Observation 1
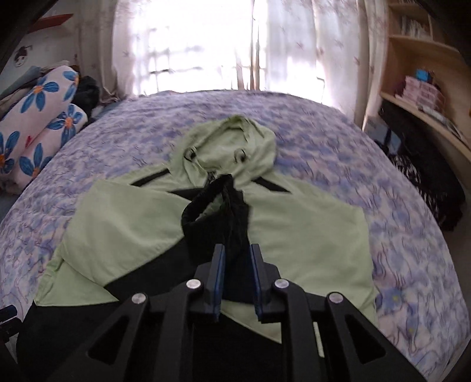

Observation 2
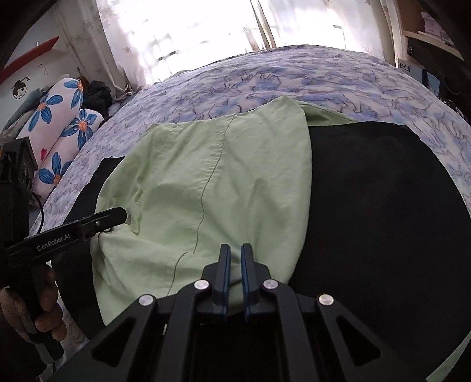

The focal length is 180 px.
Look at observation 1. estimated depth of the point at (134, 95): 1065mm
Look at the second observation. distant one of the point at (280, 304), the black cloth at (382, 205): The black cloth at (382, 205)
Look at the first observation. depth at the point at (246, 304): 196mm
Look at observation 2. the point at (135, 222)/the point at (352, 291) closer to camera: The point at (352, 291)
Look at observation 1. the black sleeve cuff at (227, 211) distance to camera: 277mm
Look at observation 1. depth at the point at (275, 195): 327mm
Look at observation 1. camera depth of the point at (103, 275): 197mm
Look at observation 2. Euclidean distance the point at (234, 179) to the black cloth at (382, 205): 123mm
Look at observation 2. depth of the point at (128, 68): 862mm
